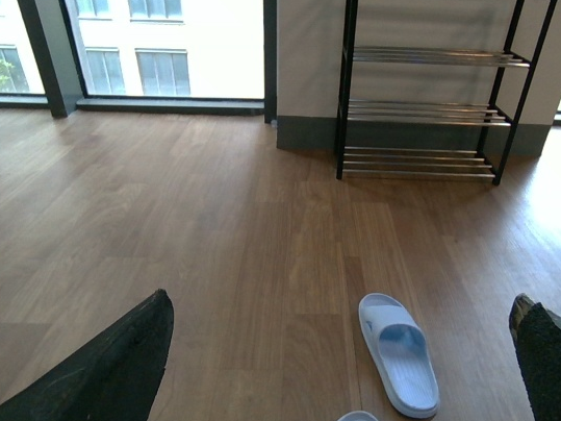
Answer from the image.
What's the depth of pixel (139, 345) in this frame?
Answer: Approximately 8.4 centimeters.
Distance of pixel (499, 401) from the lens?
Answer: Approximately 62.5 centimeters.
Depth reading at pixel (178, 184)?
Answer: Approximately 125.1 centimeters.
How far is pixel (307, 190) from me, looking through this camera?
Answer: Approximately 121.7 centimeters.
